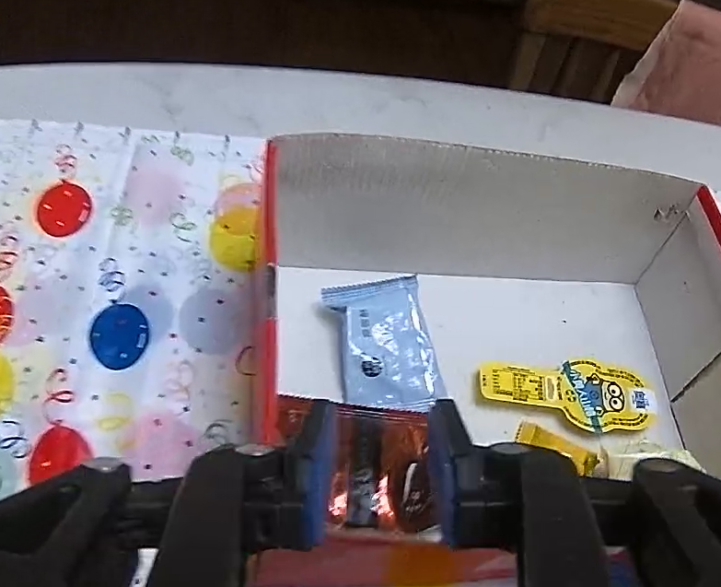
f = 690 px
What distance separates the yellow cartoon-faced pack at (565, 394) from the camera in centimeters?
About 41.1 centimetres.

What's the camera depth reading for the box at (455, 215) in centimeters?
About 42.0 centimetres.

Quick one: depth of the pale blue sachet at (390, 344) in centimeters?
About 40.3 centimetres.

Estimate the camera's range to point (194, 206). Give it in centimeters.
About 46.2 centimetres.

